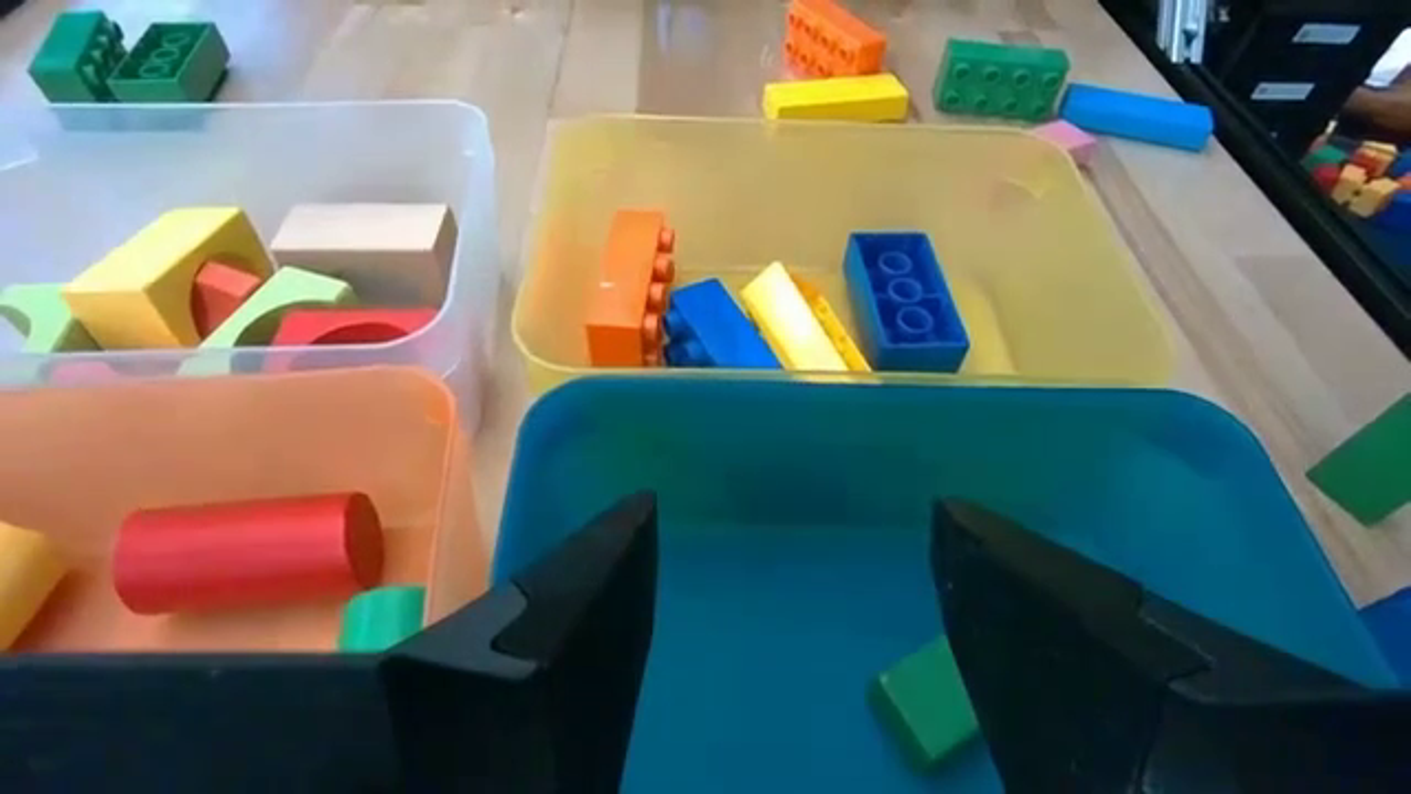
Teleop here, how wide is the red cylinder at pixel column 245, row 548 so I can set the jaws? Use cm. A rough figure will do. I'd estimate 3 cm.
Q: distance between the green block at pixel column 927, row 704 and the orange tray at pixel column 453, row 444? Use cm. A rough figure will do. Around 14 cm.
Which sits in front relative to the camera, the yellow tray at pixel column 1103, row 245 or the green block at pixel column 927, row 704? Should be the green block.
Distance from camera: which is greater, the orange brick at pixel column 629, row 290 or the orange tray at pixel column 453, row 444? I think the orange brick.
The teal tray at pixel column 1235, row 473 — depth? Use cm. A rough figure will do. Estimated at 18 cm.
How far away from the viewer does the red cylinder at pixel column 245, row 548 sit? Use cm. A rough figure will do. Close to 19 cm.
